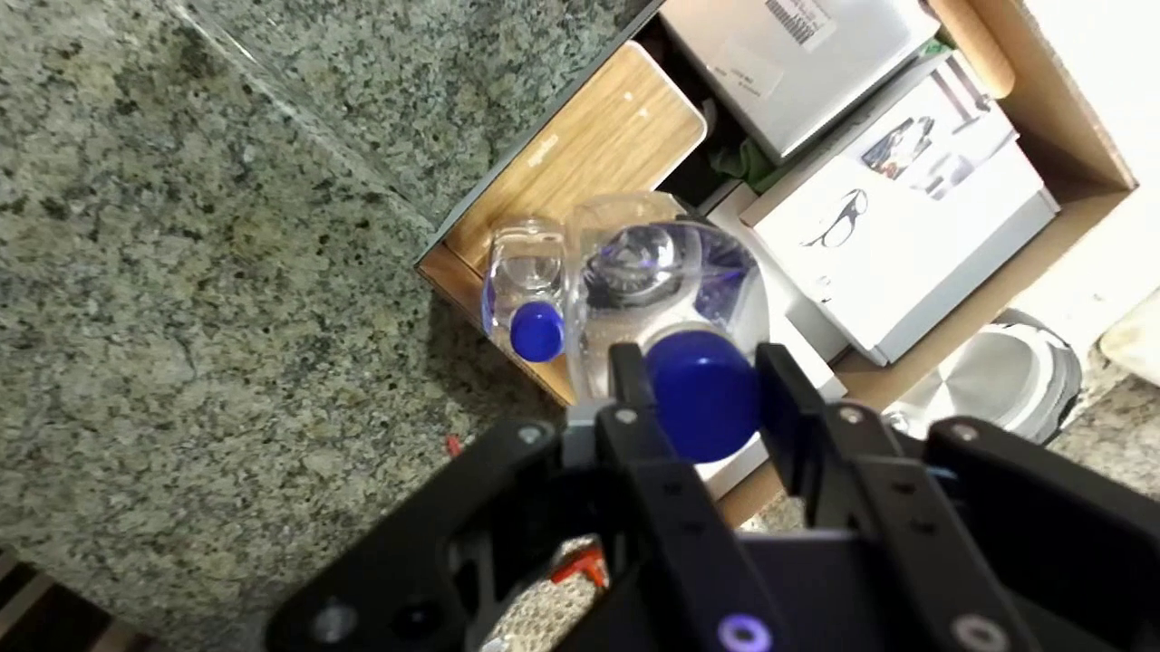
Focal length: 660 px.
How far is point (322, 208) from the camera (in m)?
0.54
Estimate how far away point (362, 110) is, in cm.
62.9
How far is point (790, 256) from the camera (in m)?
0.49
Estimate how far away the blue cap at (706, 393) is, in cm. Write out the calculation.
Actual span ≈ 3.2 cm
Opposite edges: (691, 330), (722, 457)
Span in the image = √((722 − 691)² + (457 − 330)²) = 131 px
Depth = focal length × actual span / span in the image = 660 × 3.2 / 131 = 16.1 cm
